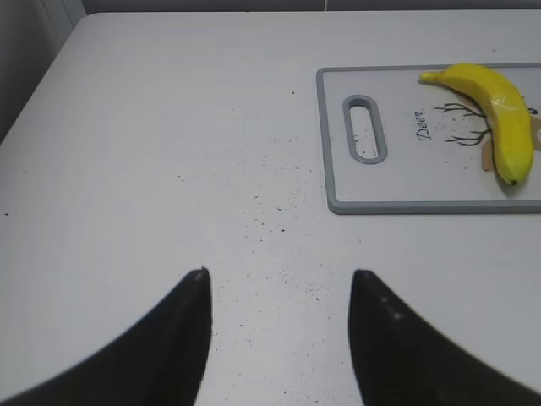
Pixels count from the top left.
<question>If the end effector should aim straight at the banana, what in-plane move is needed? Round it.</question>
<answer>Right: 9 in, up: 1 in</answer>
<question>does the tool need to go right to center on the cutting board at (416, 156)
Yes or no?</question>
<answer>Yes</answer>
<question>The cutting board: how far in front of the fingers, along the direction the hand points? Round it.</question>
<answer>Approx. 13 in</answer>
<question>Please report the distance between the lens and the banana. Round it.</question>
<answer>Approx. 18 in</answer>
